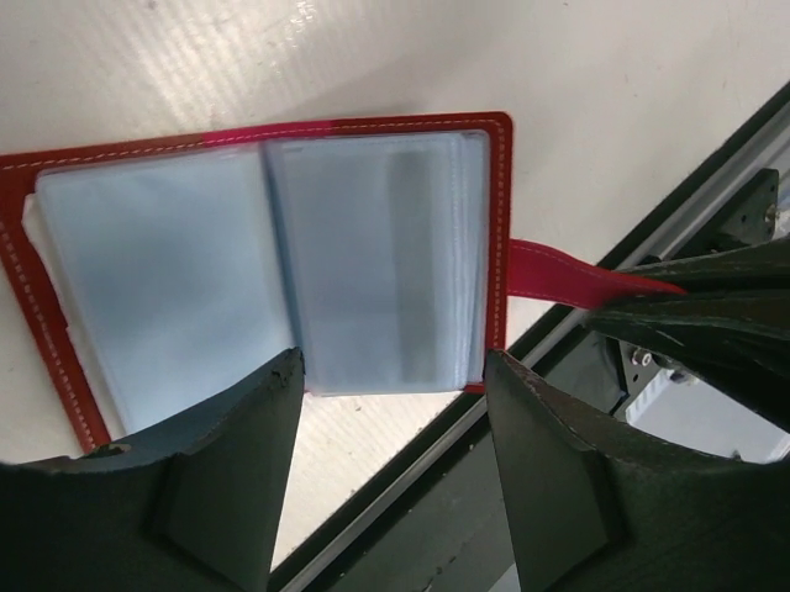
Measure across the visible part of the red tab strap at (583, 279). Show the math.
Physical size ≈ 4.5 cm
Edges: (509, 266), (655, 293)
Apparent size = √((655 - 509)² + (293 - 266)²) = 148 px
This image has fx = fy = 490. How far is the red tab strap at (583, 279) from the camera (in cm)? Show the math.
Depth = focal length × physical size / apparent size = 490 × 4.5 / 148 = 14.9 cm
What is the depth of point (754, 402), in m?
0.149
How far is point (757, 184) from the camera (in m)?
0.349
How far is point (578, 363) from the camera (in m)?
0.304
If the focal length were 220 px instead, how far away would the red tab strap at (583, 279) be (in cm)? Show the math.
Depth = focal length × physical size / apparent size = 220 × 4.5 / 148 = 6.7 cm
